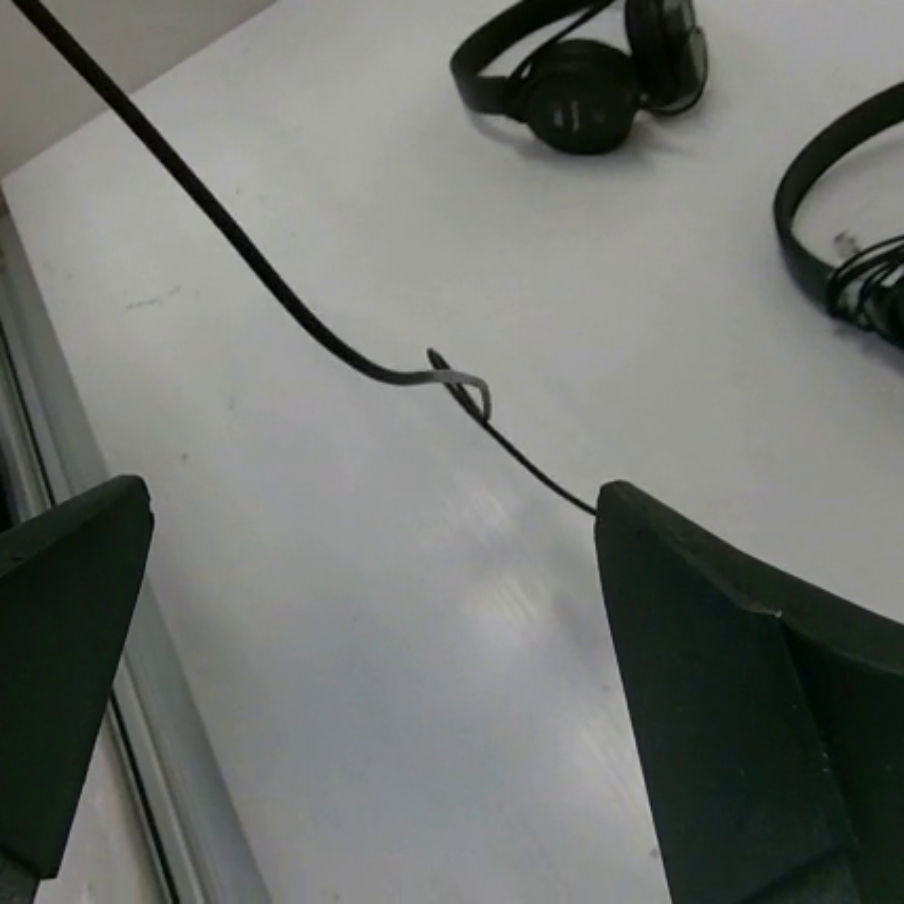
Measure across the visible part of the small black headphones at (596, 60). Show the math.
Real span ≈ 12.5 cm
Opposite edges: (491, 113), (693, 12)
Apparent span = sqrt((693 - 491)^2 + (113 - 12)^2) = 226 px
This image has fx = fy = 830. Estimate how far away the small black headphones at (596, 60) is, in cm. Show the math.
Distance = focal length * real span / apparent span = 830 * 12.5 / 226 = 45.9 cm
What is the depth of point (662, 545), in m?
0.110
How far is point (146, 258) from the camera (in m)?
0.586
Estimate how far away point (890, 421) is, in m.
0.353
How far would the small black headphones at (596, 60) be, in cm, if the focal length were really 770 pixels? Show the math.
Distance = focal length * real span / apparent span = 770 * 12.5 / 226 = 42.6 cm
